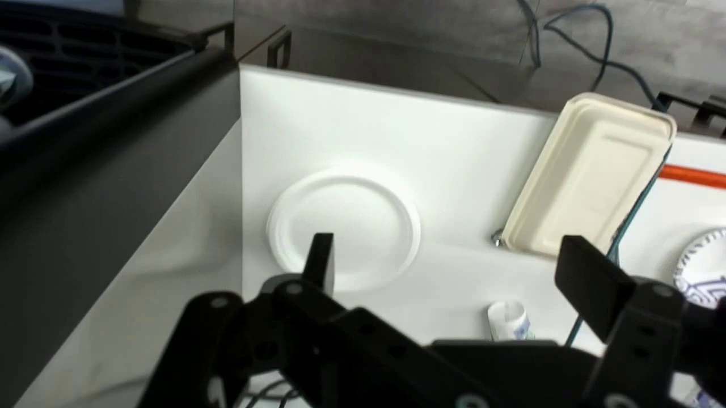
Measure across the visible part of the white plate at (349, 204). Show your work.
Real span ≈ 22.0 cm
Edges: (267, 230), (420, 230)
Span in pixels = 420 - 267 = 153 px
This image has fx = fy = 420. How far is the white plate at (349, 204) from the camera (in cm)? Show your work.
Distance from the camera = focal length × real span / span in pixels = 420 × 22.0 / 153 = 60.4 cm
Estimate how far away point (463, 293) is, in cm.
68.6
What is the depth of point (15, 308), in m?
0.161
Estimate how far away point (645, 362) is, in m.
0.081
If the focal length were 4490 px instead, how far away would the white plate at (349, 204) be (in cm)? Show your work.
Distance from the camera = focal length × real span / span in pixels = 4490 × 22.0 / 153 = 645.6 cm
